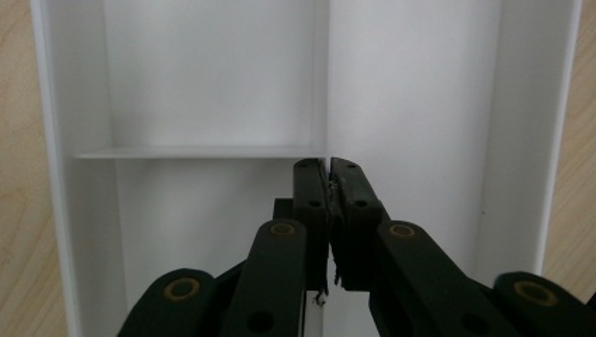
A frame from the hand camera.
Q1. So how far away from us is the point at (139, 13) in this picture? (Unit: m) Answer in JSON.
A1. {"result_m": 0.109}

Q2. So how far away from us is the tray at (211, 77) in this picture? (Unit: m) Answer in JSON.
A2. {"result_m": 0.116}

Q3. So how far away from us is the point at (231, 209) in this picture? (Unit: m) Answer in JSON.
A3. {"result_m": 0.124}

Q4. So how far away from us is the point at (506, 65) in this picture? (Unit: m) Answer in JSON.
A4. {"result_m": 0.124}

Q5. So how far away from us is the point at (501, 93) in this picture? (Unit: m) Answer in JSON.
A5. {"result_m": 0.127}

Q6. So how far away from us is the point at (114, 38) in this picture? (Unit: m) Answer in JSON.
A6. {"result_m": 0.109}

